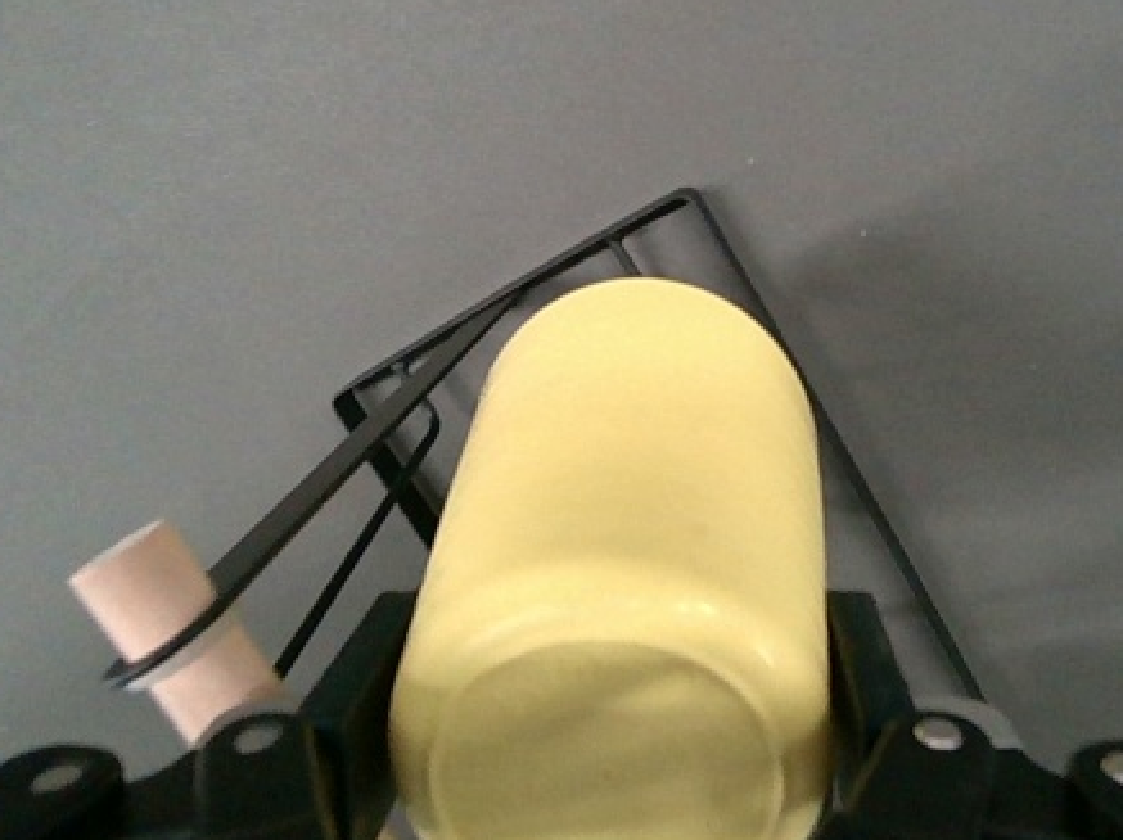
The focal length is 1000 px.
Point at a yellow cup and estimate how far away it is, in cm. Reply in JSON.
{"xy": [625, 607], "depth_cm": 11.7}
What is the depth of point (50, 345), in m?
0.327
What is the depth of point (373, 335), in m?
0.312
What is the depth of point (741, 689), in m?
0.118
